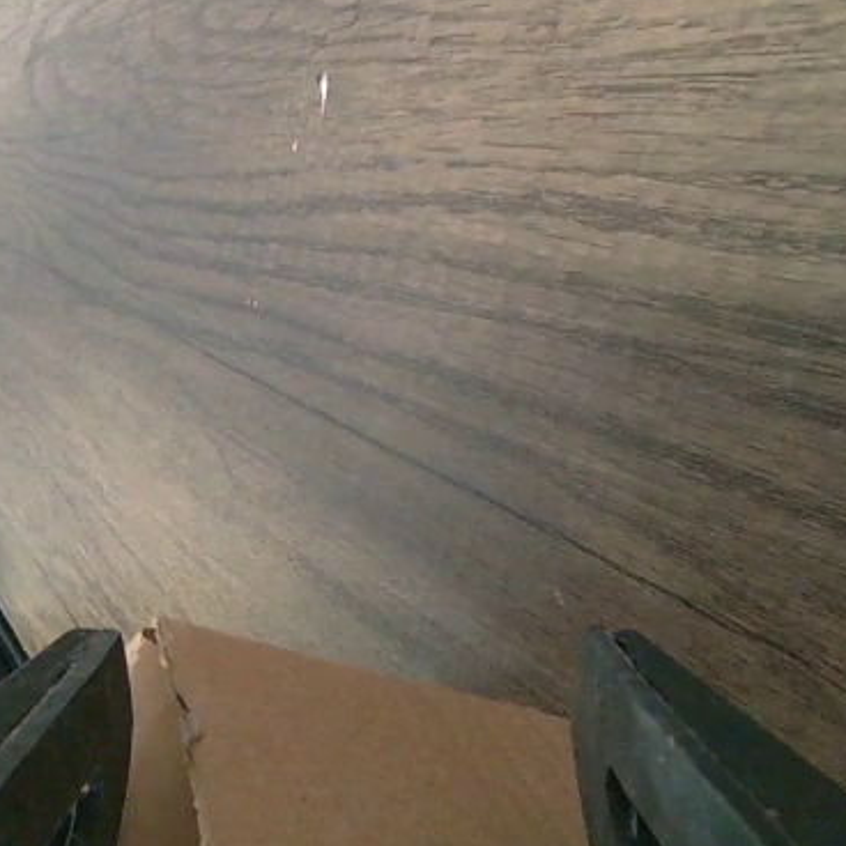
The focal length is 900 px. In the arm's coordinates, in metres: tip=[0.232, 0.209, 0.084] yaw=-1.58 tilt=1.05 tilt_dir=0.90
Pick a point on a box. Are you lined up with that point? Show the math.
Box: at (293, 780)
Where the gripper would land if lowered vertically: (746, 615)
Offset right in the picture ≈ -0.009 m
Offset up in the picture ≈ -0.012 m
Picture right, in the arm's axes = (cos(yaw), sin(yaw)) = (cos(-1.58), sin(-1.58)) = (-0.009, -1.000)
Picture up, in the arm's axes = (-sin(yaw), cos(yaw)) = (1.000, -0.009)
Move = offset right × picture right + offset up × picture up = -0.009 × (-0.009, -1.000) + (-0.012) × (1.000, -0.009) = (-0.012, 0.009) m
Target = tip + move = (0.232, 0.209) + (-0.012, 0.009) = (0.220, 0.218) m
Length of the move = √((-0.012)² + 0.009²) = 0.015 m
Lined up (within 0.02 m)? 0.015 < 0.02, so yes
